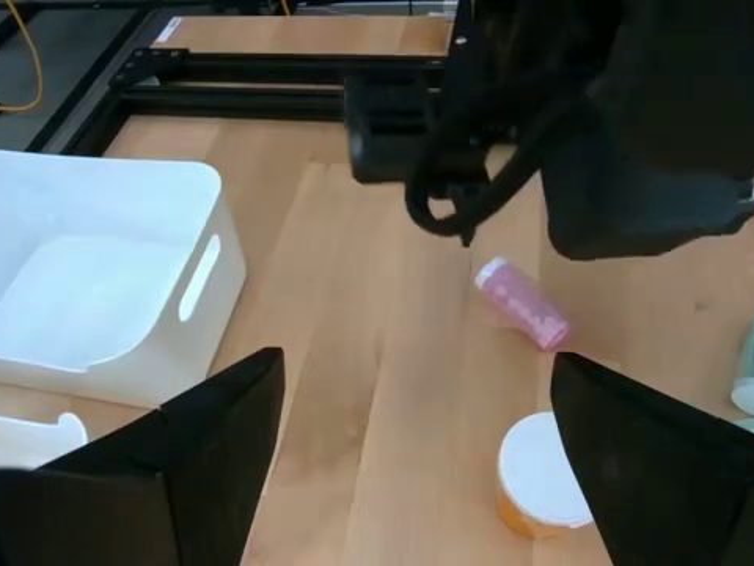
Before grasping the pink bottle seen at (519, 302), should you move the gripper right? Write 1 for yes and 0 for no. 1
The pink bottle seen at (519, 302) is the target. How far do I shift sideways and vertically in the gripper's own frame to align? It's 8.0 cm right and 6.2 cm down in the gripper's frame.
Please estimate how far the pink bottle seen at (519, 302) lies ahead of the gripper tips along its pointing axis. That'd be 19.9 cm.
